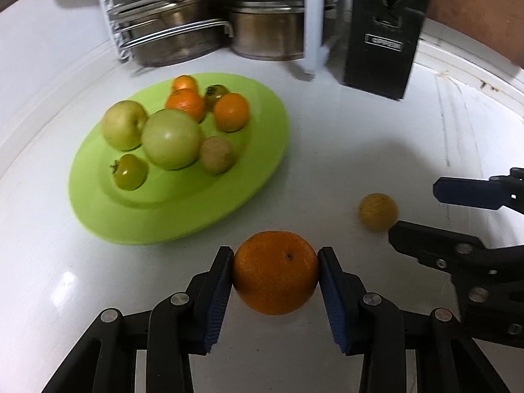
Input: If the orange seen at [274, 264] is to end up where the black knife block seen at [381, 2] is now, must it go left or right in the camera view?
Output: right
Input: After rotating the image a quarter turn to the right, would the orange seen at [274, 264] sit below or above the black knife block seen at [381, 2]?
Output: above
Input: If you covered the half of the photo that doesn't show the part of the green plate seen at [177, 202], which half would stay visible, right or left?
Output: left
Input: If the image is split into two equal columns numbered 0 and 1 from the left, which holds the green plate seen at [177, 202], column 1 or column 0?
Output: column 0
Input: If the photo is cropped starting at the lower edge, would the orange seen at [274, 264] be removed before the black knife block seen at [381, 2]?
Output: yes
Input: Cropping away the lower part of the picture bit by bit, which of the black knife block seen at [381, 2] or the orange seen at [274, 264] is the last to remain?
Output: the black knife block
